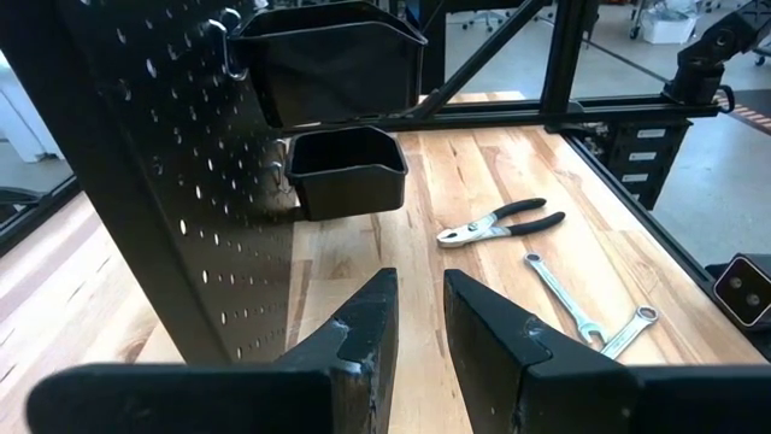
Left of the end effector or right of it, where's the black bin located at <328, 152>?

Left

In the direction the gripper is pointing, how far off is the black bin located at <328, 152>? Say it as you would aloud.

Thirty-one centimetres

Say the move that gets the fingers lined up with the peg board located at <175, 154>. Say it as you would aloud.

Left: nine centimetres, then up: three centimetres

Find the depth of the wrench located at <587, 327>. Say it as you would aloud.

Thirty-one centimetres

To point the jaws dead-on at the wrench located at <587, 327>, how much should they move horizontally and vertically in the tool frame? Say it as you would aloud.

Right: fifteen centimetres, then down: thirteen centimetres

Tell me whether the jaws would still fall short of the pliers once pushed 36 centimetres along their axis. True or false?

False

